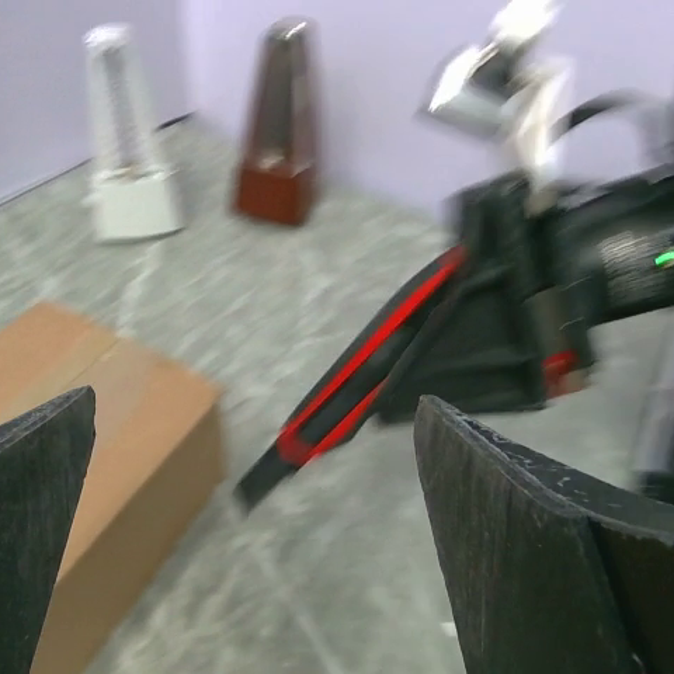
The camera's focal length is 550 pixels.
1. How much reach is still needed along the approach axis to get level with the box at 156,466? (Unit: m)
About 0.06 m.
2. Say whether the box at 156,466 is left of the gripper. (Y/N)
Y
